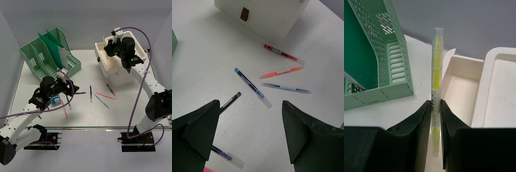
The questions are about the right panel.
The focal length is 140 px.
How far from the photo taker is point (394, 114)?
1.521 feet

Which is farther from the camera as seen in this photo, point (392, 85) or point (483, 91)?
point (392, 85)

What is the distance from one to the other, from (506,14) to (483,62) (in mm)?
174

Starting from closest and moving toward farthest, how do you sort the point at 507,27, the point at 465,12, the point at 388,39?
the point at 507,27 → the point at 465,12 → the point at 388,39

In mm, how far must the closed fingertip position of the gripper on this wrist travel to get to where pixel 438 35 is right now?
68

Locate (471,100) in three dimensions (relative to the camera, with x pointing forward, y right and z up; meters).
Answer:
(0.284, 0.086, -0.029)

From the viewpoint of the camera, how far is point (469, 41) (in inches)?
18.20

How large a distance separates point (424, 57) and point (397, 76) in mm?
128

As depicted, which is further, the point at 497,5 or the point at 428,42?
the point at 428,42

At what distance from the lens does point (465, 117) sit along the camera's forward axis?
0.880 ft

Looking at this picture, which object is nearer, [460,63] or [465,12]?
[460,63]

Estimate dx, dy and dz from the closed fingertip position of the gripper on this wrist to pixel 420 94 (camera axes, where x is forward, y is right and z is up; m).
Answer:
(0.337, -0.039, -0.009)

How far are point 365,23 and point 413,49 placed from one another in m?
0.197

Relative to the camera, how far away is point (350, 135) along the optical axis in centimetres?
3.4

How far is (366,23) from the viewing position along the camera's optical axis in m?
0.449

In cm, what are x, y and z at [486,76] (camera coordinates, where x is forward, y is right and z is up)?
(21.0, 8.7, 1.5)

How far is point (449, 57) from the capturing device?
10.30 inches

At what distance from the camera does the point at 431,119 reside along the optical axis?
141 mm

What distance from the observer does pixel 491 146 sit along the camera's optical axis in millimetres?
30

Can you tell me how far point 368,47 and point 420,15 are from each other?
209 millimetres

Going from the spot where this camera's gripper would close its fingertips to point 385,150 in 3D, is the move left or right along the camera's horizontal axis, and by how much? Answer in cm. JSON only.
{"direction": "left", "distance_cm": 1.8}

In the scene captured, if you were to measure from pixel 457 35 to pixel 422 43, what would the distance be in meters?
0.169

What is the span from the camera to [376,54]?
1.580 feet

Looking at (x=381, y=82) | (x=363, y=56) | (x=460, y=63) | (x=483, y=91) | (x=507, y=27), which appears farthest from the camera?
(x=381, y=82)

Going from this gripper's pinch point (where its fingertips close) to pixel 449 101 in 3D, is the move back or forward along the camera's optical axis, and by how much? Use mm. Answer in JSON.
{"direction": "forward", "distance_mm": 139}

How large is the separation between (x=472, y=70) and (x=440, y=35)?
0.176 meters

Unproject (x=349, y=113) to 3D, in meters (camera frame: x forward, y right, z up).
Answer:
(0.486, -0.266, -0.092)
